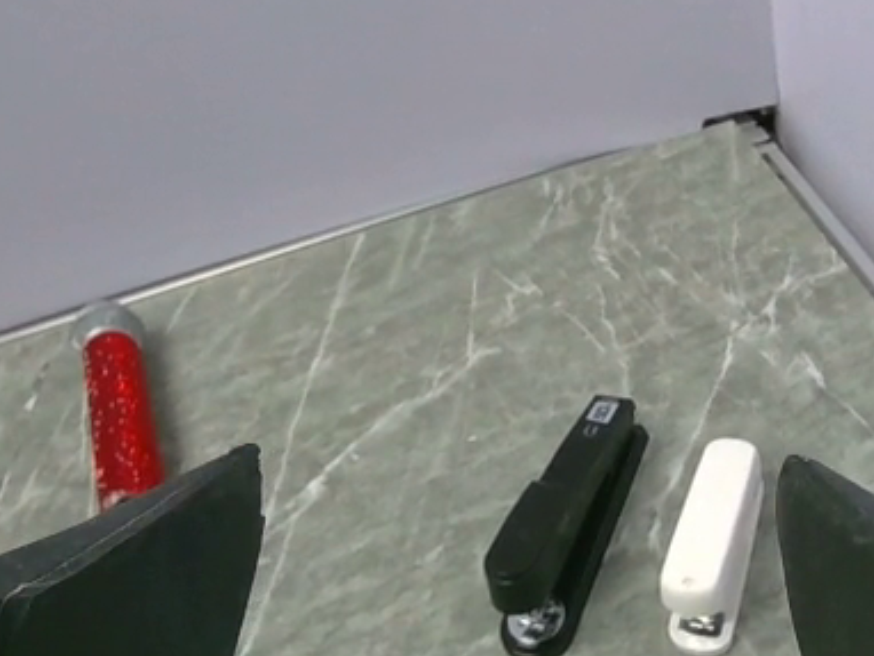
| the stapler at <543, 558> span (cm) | 14.7 |
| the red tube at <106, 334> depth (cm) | 66.3 |
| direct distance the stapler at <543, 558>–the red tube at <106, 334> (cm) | 41.9 |
